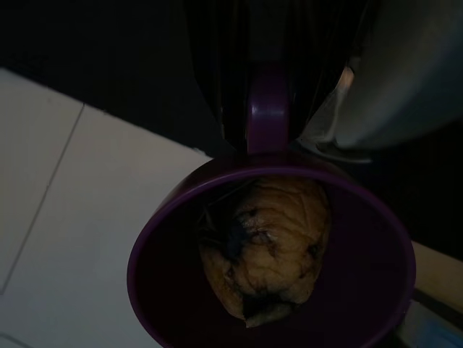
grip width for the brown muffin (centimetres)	5.6
